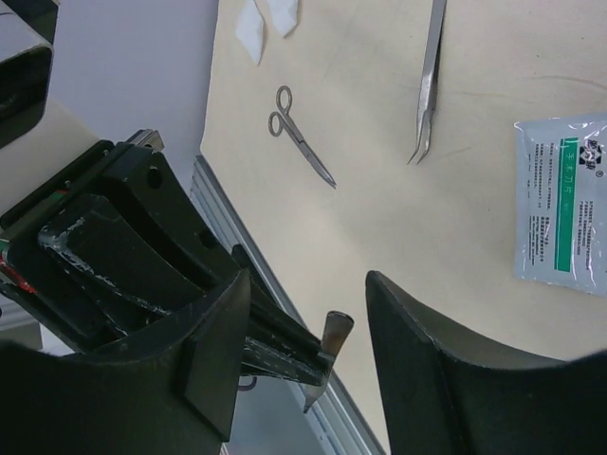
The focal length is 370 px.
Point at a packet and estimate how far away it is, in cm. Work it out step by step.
Position in the image: (561, 160)
Edge pixels: (560, 118), (560, 284)
Span in the image = 284 - 118 = 166 px
Actual span ≈ 9.0 cm
Distance = focal length × actual span / span in the image = 370 × 9.0 / 166 = 20.1 cm
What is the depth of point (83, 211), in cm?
11.8
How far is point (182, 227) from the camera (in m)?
0.15
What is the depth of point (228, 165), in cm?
55.0
